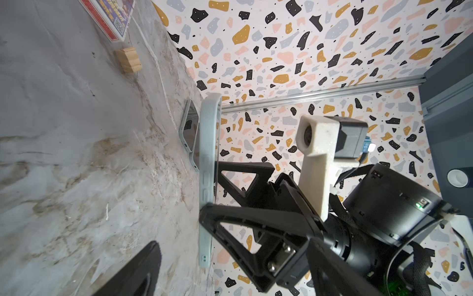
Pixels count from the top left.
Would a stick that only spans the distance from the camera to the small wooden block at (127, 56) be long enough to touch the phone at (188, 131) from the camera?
no
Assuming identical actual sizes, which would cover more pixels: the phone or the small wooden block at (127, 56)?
the small wooden block
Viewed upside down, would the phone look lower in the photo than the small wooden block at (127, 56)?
no
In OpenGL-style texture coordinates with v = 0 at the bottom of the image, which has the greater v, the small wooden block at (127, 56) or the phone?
the small wooden block
